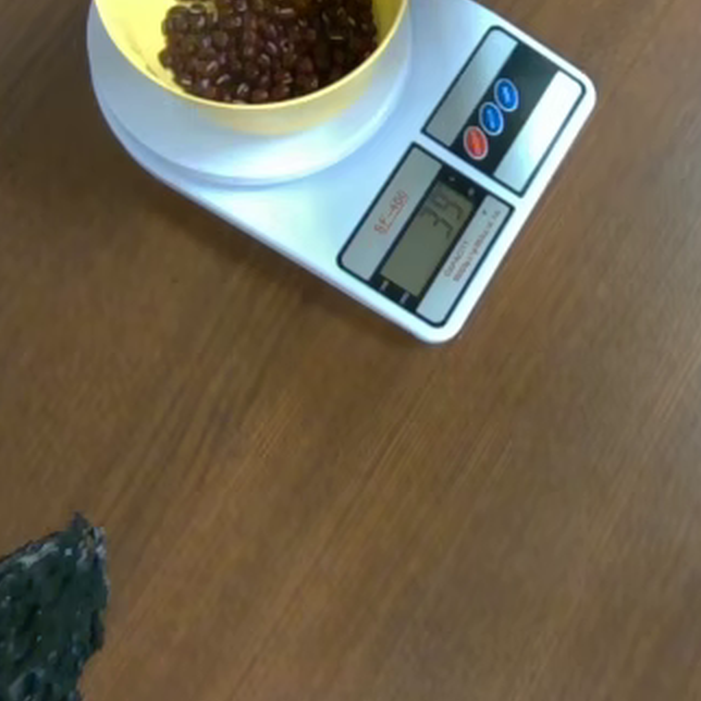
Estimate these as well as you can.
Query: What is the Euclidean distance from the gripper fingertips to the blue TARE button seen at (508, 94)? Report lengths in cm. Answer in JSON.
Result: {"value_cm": 28.1}
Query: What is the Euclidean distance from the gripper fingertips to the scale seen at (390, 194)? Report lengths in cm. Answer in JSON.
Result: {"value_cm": 24.2}
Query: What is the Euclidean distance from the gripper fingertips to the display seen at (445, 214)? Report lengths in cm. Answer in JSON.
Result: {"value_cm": 24.2}
